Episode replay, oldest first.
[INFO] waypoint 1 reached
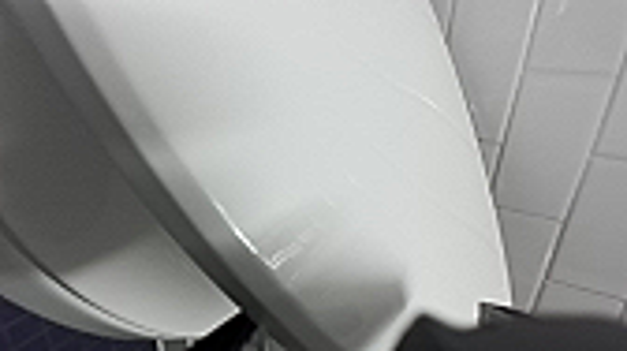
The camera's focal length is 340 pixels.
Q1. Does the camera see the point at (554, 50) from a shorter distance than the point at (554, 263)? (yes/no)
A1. yes

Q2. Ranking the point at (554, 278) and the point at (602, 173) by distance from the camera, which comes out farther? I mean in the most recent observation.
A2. the point at (554, 278)

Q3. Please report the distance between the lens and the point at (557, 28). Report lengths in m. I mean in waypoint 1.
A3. ~0.308 m

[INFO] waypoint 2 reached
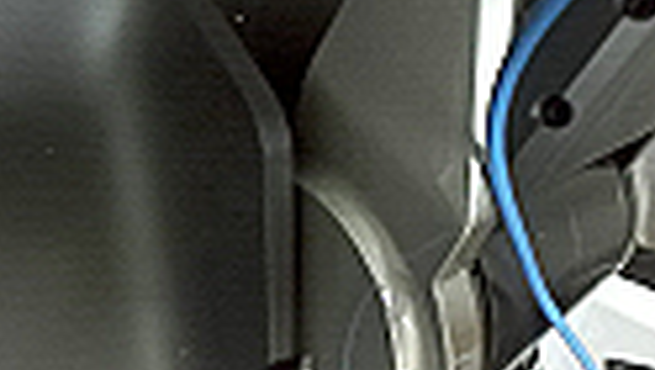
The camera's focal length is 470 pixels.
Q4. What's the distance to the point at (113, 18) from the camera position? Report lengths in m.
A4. ~0.147 m

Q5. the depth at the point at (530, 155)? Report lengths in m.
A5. ~0.116 m

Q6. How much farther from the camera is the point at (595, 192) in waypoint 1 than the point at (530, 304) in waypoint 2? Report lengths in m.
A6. 0.176 m

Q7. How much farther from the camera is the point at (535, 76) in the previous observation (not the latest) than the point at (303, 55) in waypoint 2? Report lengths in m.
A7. 0.098 m

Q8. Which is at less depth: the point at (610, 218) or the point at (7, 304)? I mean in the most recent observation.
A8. the point at (7, 304)

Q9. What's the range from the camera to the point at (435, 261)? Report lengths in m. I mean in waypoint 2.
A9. ~0.129 m

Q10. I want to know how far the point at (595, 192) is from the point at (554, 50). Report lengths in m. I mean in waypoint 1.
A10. ~0.147 m

